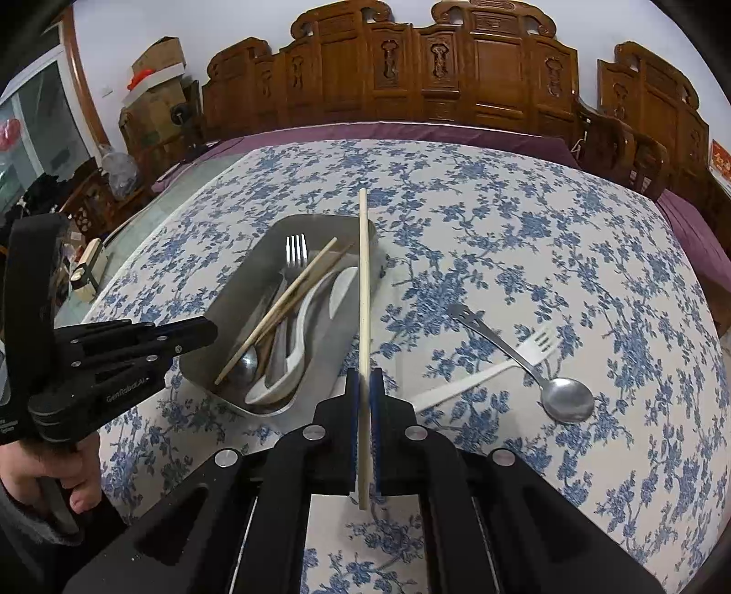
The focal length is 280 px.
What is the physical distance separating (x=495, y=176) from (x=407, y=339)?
0.357 metres

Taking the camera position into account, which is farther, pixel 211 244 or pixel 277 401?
pixel 211 244

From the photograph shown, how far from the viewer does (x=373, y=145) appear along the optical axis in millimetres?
549

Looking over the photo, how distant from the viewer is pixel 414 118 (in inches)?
39.55

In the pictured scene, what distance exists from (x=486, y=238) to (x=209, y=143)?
1913 mm

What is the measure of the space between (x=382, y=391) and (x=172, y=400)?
0.253 meters

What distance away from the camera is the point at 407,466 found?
0.231 feet

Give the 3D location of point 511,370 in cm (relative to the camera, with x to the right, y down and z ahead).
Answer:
(12.4, 5.2, 21.0)

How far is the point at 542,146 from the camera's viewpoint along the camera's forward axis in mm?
748

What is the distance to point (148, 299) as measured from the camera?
34.4 cm

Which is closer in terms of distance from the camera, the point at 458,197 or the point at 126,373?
the point at 126,373

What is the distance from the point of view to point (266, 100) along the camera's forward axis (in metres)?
1.180

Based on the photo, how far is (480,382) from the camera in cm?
20.8

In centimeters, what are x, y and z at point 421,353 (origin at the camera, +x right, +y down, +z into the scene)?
(4.9, 3.8, 23.4)

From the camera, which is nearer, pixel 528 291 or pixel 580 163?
pixel 528 291

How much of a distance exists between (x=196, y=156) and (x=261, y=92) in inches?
21.87

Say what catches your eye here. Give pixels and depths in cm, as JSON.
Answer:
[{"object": "metal tray", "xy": [229, 315], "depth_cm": 25.6}, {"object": "pale chopstick", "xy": [278, 306], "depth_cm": 26.0}, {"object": "white plastic fork", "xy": [479, 378], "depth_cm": 21.0}, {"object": "steel spoon", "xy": [566, 402], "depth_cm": 16.8}]

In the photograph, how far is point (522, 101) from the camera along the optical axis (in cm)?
76.2
